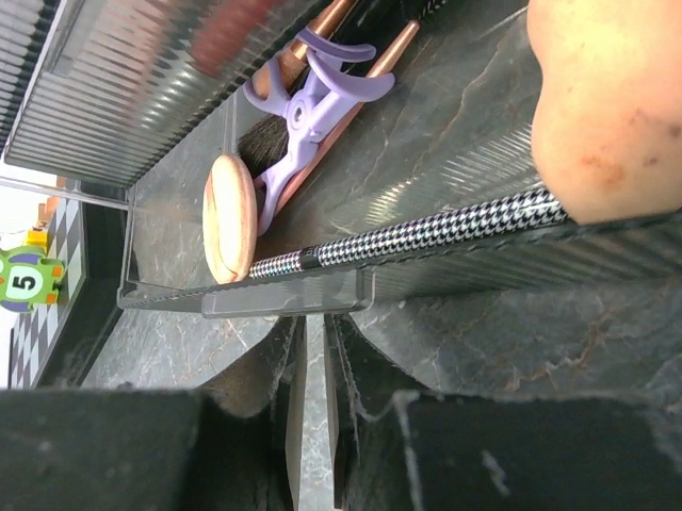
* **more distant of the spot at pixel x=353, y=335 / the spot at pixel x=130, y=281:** the spot at pixel x=130, y=281
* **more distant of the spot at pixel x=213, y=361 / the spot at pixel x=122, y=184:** the spot at pixel x=213, y=361
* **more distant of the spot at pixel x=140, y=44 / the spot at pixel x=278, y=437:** the spot at pixel x=140, y=44
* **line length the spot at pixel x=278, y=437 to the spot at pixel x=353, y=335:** 0.04 meters
